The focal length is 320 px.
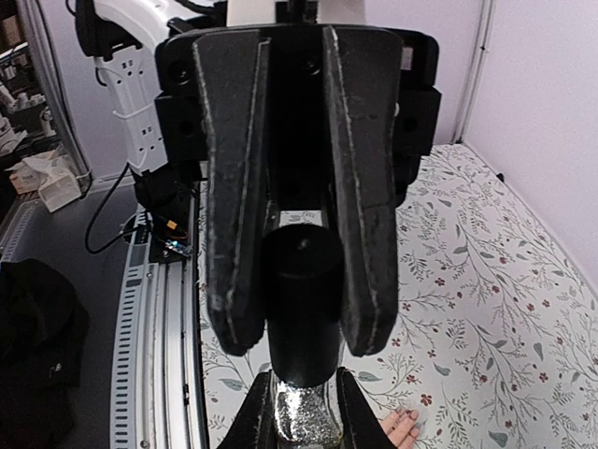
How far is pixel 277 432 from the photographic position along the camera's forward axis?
0.06 metres

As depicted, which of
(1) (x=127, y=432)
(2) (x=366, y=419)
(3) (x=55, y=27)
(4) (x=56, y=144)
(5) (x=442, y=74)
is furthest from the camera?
(4) (x=56, y=144)

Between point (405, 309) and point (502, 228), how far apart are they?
0.30 m

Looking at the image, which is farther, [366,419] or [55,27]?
[55,27]

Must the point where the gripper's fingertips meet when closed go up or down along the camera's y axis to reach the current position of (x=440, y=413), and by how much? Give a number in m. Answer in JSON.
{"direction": "down", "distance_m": 0.190}

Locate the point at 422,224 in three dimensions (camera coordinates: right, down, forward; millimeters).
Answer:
(231, 4, 571)

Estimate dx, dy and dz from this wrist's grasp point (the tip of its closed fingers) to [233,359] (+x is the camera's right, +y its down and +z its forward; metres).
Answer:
(-0.091, 0.130, 0.299)

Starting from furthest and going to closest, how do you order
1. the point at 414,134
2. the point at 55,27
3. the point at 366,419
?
the point at 55,27
the point at 414,134
the point at 366,419

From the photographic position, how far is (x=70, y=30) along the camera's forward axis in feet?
1.47

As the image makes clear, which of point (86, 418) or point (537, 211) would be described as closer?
point (86, 418)

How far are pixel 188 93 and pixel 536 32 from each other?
76.4 centimetres

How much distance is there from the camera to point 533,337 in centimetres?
38.8

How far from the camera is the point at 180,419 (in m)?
0.33

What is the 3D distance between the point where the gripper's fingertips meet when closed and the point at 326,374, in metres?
0.03

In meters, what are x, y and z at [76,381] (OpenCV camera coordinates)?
(-0.322, 0.227, 0.339)

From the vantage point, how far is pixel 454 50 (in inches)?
25.98

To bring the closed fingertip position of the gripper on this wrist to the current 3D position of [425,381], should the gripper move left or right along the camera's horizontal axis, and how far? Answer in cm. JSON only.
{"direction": "right", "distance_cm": 16.4}

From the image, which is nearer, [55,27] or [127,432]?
[127,432]

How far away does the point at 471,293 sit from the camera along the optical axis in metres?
0.46

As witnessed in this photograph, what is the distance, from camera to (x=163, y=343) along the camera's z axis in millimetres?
403

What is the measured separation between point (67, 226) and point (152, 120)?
377 millimetres

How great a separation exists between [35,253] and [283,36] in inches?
28.36

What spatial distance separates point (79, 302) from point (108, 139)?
1.293ft

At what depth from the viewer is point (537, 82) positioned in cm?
51.7

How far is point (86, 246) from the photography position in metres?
0.53

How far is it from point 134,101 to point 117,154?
1.206 feet

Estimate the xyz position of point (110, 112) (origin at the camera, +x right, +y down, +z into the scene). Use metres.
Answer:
(-0.427, -0.248, 0.601)
